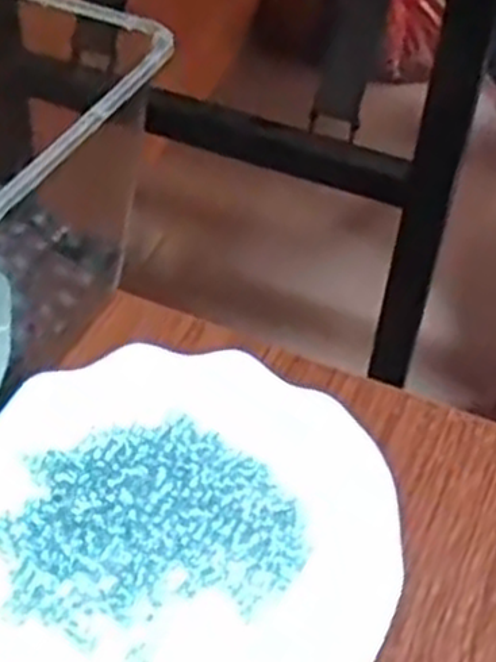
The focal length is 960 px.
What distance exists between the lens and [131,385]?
0.442 m

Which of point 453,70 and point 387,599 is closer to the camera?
point 387,599

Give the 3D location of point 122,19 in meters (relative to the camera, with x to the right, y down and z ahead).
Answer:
(-0.058, -0.144, 0.438)

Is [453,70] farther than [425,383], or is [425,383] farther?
[425,383]

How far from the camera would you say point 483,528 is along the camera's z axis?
43.3 centimetres

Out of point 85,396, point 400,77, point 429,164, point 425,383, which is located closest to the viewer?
point 85,396

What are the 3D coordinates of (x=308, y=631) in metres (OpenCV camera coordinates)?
(0.023, 0.114, 0.373)

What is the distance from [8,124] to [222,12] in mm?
1031

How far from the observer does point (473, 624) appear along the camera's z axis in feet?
1.315

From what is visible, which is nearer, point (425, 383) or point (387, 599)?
point (387, 599)

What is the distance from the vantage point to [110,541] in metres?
0.399

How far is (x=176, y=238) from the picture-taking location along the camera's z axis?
148.5 cm

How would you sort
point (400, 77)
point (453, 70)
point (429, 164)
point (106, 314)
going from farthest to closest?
point (400, 77)
point (429, 164)
point (453, 70)
point (106, 314)

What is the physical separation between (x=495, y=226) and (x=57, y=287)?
46.01 inches

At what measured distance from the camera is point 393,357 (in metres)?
0.754

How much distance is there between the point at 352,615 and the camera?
1.231ft

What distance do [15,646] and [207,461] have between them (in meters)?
0.110

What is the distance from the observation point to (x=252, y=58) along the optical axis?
1.684m

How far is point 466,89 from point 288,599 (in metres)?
0.348

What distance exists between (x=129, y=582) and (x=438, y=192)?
14.71 inches

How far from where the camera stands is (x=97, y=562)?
0.394m

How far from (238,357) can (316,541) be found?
94 millimetres

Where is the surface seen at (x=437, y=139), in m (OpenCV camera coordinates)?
(0.125, -0.126, 0.629)
